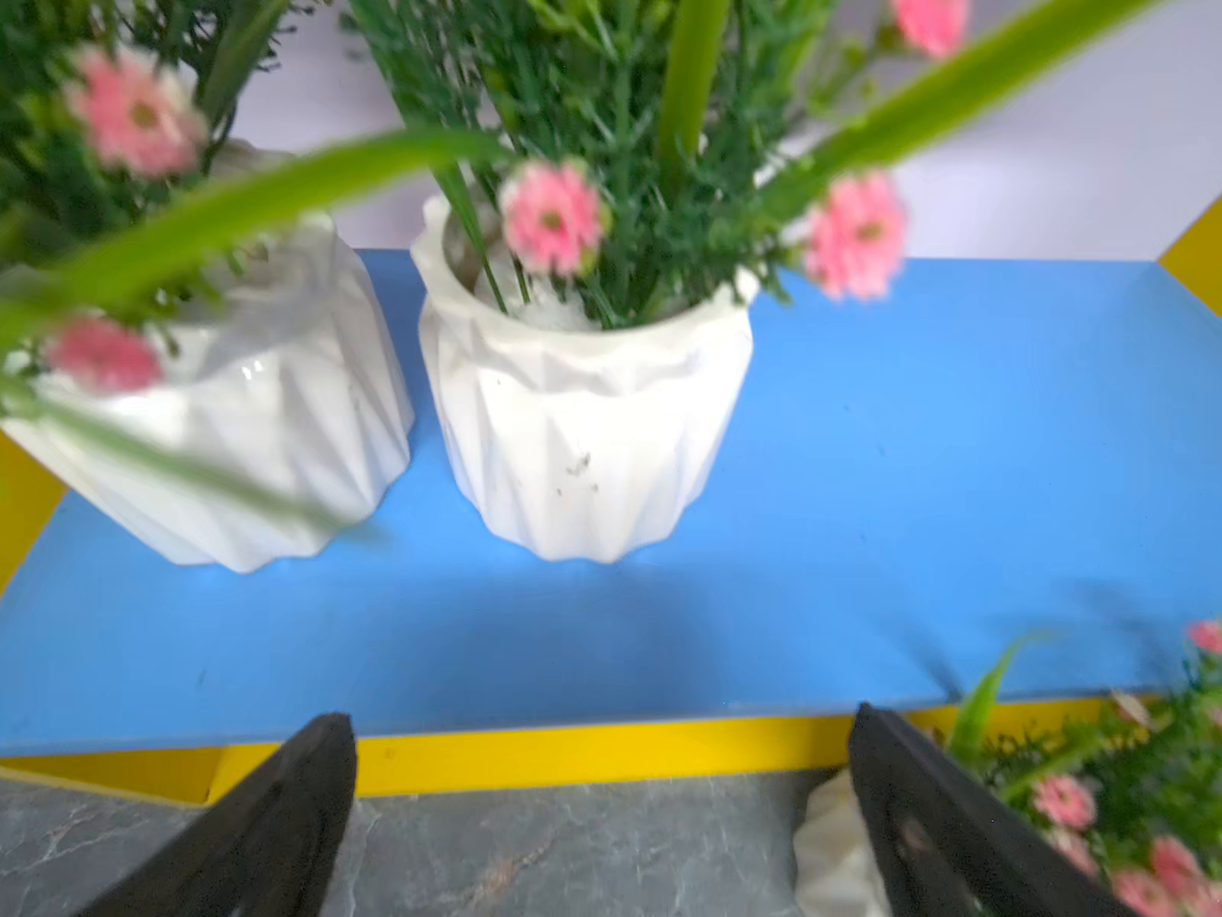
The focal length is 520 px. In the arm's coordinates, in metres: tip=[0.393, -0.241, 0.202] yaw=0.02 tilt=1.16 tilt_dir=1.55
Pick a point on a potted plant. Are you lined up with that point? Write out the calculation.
Potted plant: at (644, 240)
Where the gripper would land if lowered straight down: (561, 840)
Error right in the image ≈ 0.005 m
Error up in the image ≈ 0.069 m
Image right, in the arm's axes = (cos(yaw), sin(yaw)) = (cos(0.02), sin(0.02)) = (1.000, 0.020)
Image up, in the arm's axes = (-sin(yaw), cos(yaw)) = (-0.020, 1.000)
Move = error right · image right + error up · image up = 0.005 · (1.000, 0.020) + 0.069 · (-0.020, 1.000) = (0.004, 0.069) m
New position = tip + move = (0.393, -0.241) + (0.004, 0.069) = (0.397, -0.172) m
Length of the move = √(0.004² + 0.069²) = 0.069 m
Lined up (within 0.02 m)? 0.069 ≥ 0.02, so no
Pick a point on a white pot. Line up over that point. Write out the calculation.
White pot: at (583, 425)
Where the gripper would land if lowered straight down: (561, 840)
Error right in the image ≈ -0.004 m
Error up in the image ≈ 0.055 m
Image right, in the arm's axes = (cos(yaw), sin(yaw)) = (cos(0.02), sin(0.02)) = (1.000, 0.020)
Image up, in the arm's axes = (-sin(yaw), cos(yaw)) = (-0.020, 1.000)
Move = error right · image right + error up · image up = -0.004 · (1.000, 0.020) + 0.055 · (-0.020, 1.000) = (-0.005, 0.055) m
New position = tip + move = (0.393, -0.241) + (-0.005, 0.055) = (0.388, -0.186) m
Length of the move = √((-0.005)² + 0.055²) = 0.055 m
Lined up before the move (within 0.02 m)? 0.055 ≥ 0.02, so no
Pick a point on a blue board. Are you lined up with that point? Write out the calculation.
Blue board: at (1016, 450)
Where the gripper would land if lowered straight down: (561, 840)
Error right in the image ≈ 0.167 m
Error up in the image ≈ 0.105 m
Image right, in the arm's axes = (cos(yaw), sin(yaw)) = (cos(0.02), sin(0.02)) = (1.000, 0.020)
Image up, in the arm's axes = (-sin(yaw), cos(yaw)) = (-0.020, 1.000)
Move = error right · image right + error up · image up = 0.167 · (1.000, 0.020) + 0.105 · (-0.020, 1.000) = (0.165, 0.108) m
New position = tip + move = (0.393, -0.241) + (0.165, 0.108) = (0.558, -0.133) m
Length of the move = √(0.165² + 0.108²) = 0.197 m
Lined up (within 0.02 m)? 0.197 ≥ 0.02, so no
